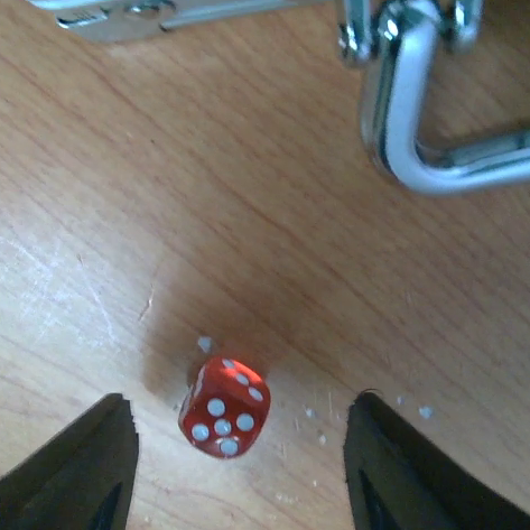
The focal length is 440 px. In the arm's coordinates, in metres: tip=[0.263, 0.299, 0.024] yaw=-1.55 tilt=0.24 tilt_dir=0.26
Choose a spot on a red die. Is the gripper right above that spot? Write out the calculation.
Red die: pixel (225, 407)
Spot straight below the gripper: (239, 415)
Error right in the image ≈ -0.002 m
Error up in the image ≈ 0.004 m
Image right, in the arm's axes = (cos(yaw), sin(yaw)) = (cos(-1.55), sin(-1.55)) = (0.021, -1.000)
Image up, in the arm's axes = (-sin(yaw), cos(yaw)) = (1.000, 0.021)
Move = error right × image right + error up × image up = -0.002 × (0.021, -1.000) + 0.004 × (1.000, 0.021) = (0.004, 0.002) m
Goal = tip + move = (0.263, 0.299) + (0.004, 0.002) = (0.267, 0.301) m
Length of the move = √(0.004² + 0.002²) = 0.004 m
Lined up (within 0.02 m)? 0.004 < 0.02, so yes
